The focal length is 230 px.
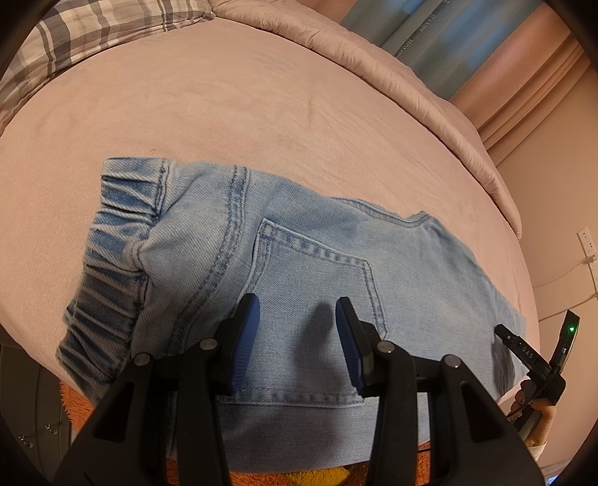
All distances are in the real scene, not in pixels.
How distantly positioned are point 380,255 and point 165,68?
1.009 ft

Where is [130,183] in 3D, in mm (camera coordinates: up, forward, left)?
(23, 69, 64)

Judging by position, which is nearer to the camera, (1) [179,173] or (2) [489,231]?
(1) [179,173]

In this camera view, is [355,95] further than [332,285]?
Yes

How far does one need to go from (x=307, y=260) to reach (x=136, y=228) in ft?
0.293

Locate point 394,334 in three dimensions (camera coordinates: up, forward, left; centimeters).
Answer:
(-6.0, 13.7, -6.6)

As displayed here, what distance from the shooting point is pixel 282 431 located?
8.0 cm

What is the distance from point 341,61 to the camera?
45.9 cm

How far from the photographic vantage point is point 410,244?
0.613 ft

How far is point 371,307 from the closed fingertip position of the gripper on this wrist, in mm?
49

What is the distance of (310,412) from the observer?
0.090 m

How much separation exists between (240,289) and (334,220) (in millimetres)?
73

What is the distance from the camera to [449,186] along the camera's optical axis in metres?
0.369

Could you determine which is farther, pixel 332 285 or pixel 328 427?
pixel 332 285

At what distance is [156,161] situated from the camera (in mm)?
74

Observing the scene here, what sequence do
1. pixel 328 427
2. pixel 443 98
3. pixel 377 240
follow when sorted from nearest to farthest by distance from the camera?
pixel 328 427, pixel 377 240, pixel 443 98

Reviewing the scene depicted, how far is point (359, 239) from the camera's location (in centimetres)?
15.6

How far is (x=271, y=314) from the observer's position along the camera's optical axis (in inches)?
4.25

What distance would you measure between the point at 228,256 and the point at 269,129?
14.8cm

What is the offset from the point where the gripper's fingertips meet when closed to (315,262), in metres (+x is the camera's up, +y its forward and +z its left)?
(0.025, 0.000, -0.011)

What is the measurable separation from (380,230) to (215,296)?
13.1cm

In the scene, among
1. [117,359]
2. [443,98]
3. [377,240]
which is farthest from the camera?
[443,98]

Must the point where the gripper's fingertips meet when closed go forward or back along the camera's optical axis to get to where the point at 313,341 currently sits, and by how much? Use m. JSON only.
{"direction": "back", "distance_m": 0.020}

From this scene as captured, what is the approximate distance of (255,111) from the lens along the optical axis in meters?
0.195

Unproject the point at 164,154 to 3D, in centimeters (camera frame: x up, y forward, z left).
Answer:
(6.2, 12.9, 9.1)

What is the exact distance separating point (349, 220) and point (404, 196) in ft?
0.457

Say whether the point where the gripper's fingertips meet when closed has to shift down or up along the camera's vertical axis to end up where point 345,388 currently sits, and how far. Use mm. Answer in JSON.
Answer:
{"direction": "down", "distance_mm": 43}
